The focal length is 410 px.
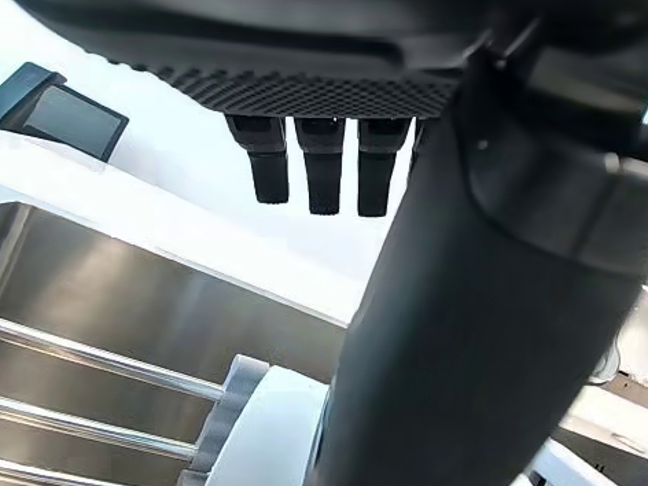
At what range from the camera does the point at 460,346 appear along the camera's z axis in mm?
55

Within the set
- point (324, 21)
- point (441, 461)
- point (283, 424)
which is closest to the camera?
point (324, 21)

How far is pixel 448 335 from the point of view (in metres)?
0.055

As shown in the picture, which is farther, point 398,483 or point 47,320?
point 47,320

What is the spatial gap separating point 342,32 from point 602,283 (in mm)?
43

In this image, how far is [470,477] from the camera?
6.4 cm

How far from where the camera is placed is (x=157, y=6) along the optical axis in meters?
0.043

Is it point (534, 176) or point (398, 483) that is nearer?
point (534, 176)

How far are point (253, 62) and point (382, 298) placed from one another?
3.8 centimetres

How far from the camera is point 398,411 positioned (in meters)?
0.063

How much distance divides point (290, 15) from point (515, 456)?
2.67 inches

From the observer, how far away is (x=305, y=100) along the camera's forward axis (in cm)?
7.9

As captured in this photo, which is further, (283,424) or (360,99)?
(283,424)

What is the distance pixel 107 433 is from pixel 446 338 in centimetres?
20.5

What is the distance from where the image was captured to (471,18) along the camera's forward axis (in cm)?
4.2

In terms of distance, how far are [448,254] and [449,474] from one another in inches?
1.48

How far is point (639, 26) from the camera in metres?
0.040

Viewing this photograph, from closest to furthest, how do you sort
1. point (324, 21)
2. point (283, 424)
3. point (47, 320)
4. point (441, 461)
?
point (324, 21) → point (441, 461) → point (283, 424) → point (47, 320)

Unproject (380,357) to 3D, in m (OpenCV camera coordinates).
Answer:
(0.009, 0.018, 0.063)

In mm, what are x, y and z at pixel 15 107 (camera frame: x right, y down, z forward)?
(-911, -402, 1268)

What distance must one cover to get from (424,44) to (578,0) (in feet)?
0.050

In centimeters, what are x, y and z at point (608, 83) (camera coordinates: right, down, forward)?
(3.2, -1.8, 4.4)

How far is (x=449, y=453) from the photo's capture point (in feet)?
0.206
